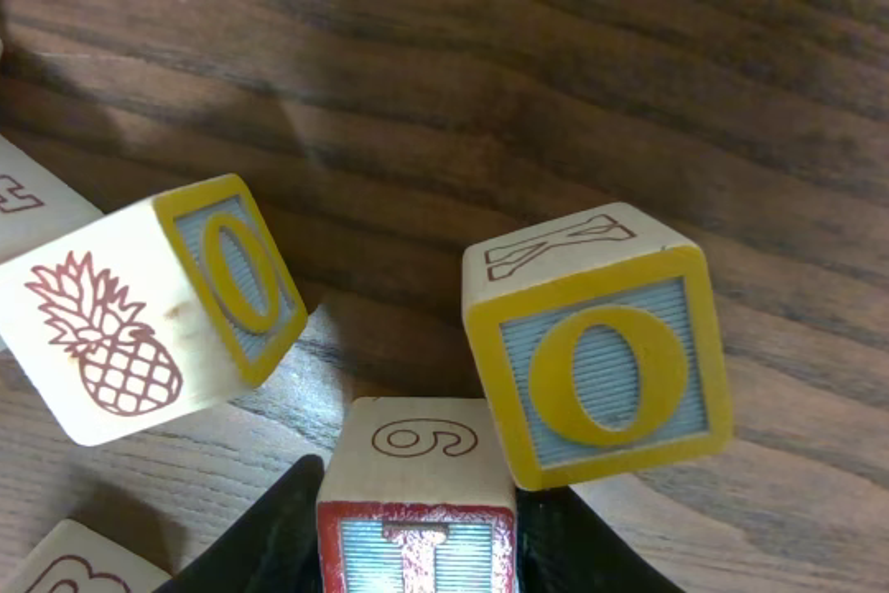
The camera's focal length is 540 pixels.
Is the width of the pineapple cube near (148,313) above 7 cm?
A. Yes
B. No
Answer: B
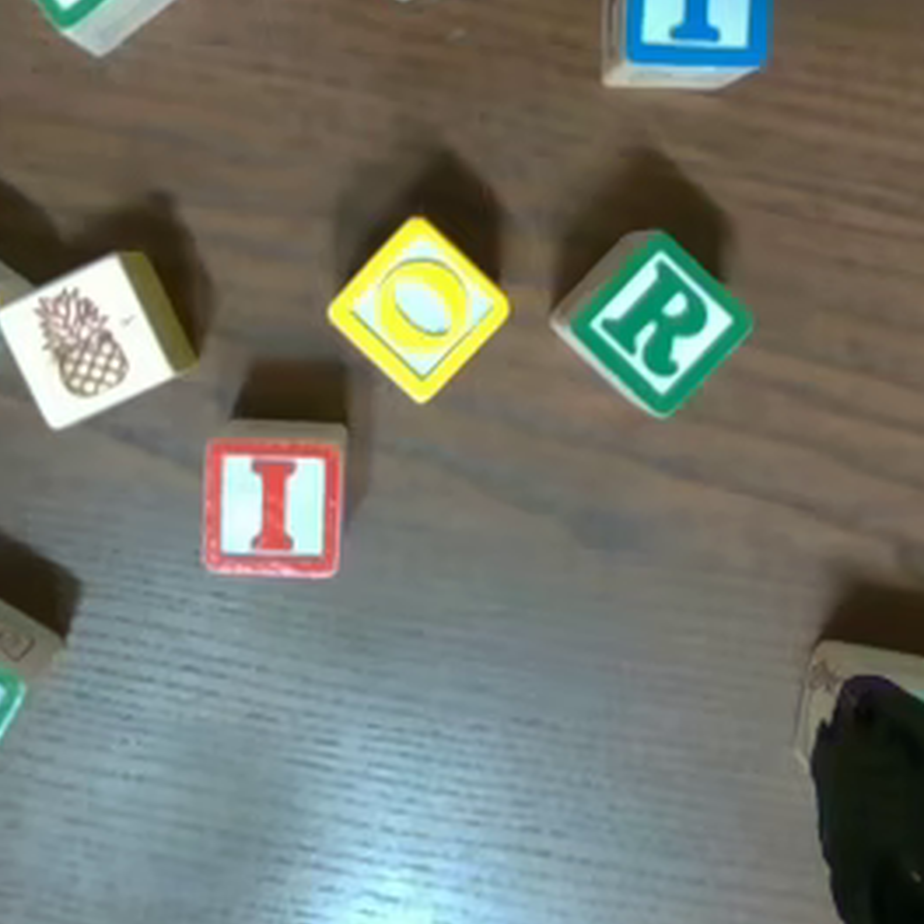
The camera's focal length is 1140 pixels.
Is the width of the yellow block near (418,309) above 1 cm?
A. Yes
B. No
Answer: A
